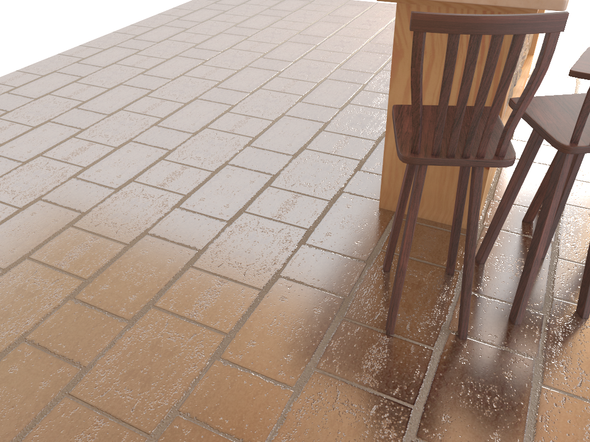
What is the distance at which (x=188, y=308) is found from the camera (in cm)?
233

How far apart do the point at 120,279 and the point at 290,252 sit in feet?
2.79

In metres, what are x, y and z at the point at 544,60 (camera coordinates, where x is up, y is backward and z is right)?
(0.44, -1.41, 0.69)

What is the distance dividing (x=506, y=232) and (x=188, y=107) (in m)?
2.63

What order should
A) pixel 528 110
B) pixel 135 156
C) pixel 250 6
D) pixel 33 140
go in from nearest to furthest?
pixel 528 110
pixel 135 156
pixel 33 140
pixel 250 6

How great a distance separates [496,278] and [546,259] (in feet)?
1.03

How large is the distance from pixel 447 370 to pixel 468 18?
132 cm

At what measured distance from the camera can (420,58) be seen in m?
1.44

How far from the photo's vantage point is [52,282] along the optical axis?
2.50 m

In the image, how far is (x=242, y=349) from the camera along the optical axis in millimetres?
2138

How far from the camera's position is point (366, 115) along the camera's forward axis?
12.9 feet

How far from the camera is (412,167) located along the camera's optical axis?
204 cm

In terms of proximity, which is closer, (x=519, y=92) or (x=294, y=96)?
(x=519, y=92)

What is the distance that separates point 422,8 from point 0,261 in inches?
94.5

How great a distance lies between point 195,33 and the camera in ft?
18.8

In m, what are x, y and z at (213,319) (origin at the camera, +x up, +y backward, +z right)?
(-0.44, -2.28, -0.36)

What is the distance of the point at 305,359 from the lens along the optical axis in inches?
82.1

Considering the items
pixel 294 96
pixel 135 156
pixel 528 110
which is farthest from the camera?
pixel 294 96

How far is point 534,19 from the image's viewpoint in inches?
52.6

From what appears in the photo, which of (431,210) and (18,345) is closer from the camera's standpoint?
(18,345)

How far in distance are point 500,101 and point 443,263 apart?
1172mm

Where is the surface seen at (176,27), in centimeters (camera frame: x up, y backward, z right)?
(226, -596, -139)

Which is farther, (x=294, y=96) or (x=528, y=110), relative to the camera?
(x=294, y=96)
